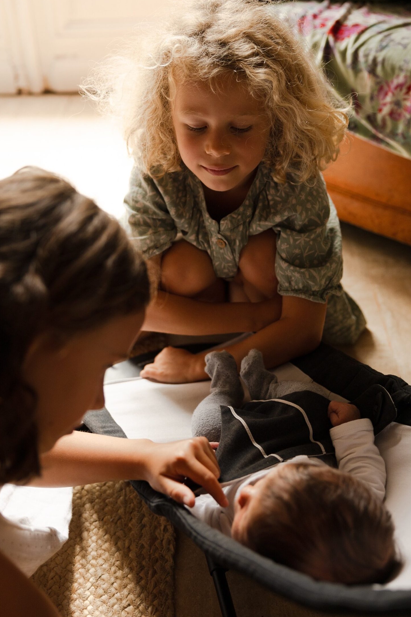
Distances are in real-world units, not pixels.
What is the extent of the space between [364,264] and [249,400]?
2.22 ft

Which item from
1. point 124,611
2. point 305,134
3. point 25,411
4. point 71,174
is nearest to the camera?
point 25,411

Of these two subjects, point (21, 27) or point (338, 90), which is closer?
point (338, 90)

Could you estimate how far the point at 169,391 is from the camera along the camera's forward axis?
114 centimetres

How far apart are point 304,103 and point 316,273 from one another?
1.01 ft

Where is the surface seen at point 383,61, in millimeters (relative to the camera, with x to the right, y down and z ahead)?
(396, -548, 1345)

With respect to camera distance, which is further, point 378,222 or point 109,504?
point 378,222

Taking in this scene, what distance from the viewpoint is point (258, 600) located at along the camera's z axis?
899mm

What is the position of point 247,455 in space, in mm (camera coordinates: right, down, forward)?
(63, 220, 893)

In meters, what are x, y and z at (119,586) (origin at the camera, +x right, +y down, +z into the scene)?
(-0.13, 0.43, 0.91)

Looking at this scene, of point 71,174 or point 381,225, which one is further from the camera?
point 71,174

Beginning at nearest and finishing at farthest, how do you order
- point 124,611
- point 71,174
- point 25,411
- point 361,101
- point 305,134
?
point 25,411 < point 124,611 < point 305,134 < point 361,101 < point 71,174

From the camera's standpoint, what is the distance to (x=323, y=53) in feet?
4.69

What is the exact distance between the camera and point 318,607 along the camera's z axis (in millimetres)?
540

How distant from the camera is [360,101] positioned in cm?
140

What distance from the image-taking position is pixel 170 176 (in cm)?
118

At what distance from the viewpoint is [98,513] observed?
102 cm

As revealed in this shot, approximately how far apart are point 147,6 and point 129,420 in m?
1.92

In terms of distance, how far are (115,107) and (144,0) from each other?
1.41 metres

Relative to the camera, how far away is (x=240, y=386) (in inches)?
42.7

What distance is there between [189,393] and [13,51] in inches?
75.6

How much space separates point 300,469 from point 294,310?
1.61ft

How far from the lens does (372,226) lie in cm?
159
